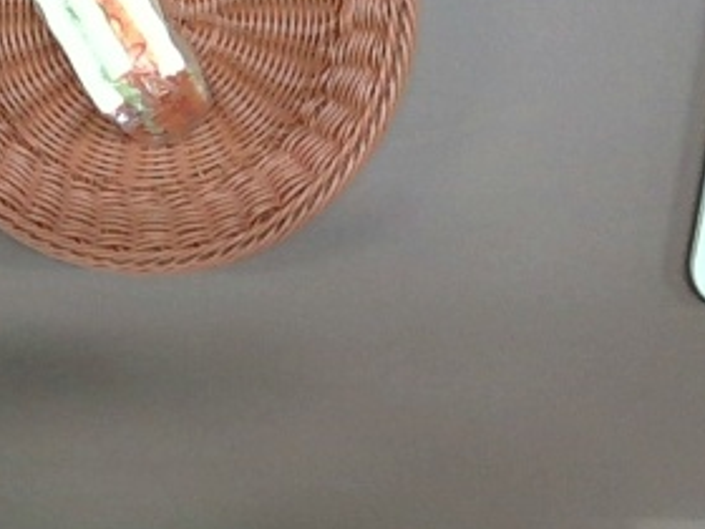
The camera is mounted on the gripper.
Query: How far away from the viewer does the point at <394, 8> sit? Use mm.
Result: Around 550mm.
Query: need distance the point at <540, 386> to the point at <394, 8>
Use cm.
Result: That's roughly 29.0cm.
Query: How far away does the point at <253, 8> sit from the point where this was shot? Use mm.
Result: It's 573mm away.
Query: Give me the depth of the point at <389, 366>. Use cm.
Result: 67.2cm, roughly.
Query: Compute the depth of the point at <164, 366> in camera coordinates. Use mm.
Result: I'd estimate 641mm.
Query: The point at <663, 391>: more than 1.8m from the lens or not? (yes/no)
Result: no
